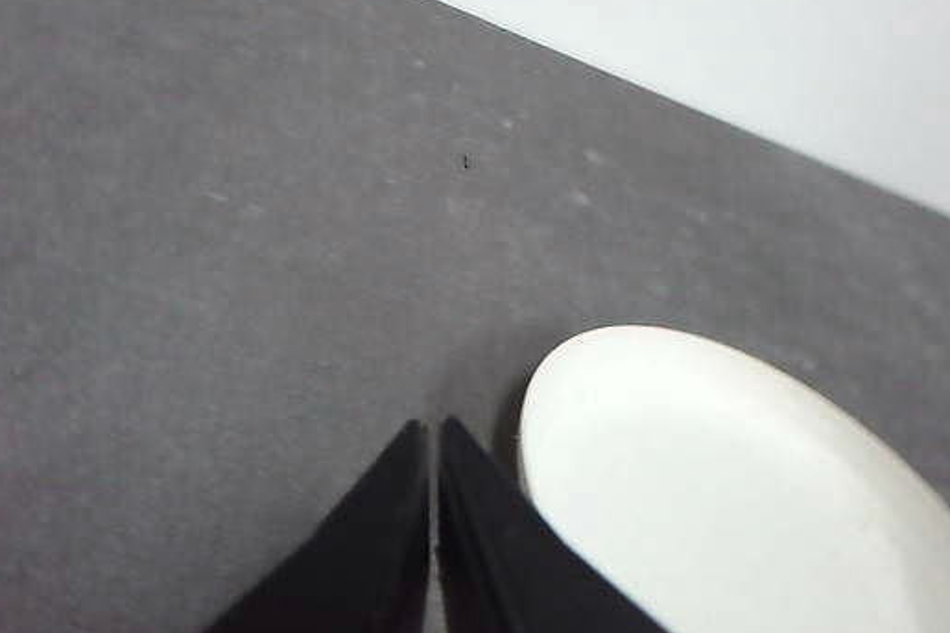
### How far off is the white plate at pixel (735, 521) from the fingertips in each gripper direction? Round it. Spell it out.
Right by eleven centimetres, down by fourteen centimetres, forward by sixteen centimetres

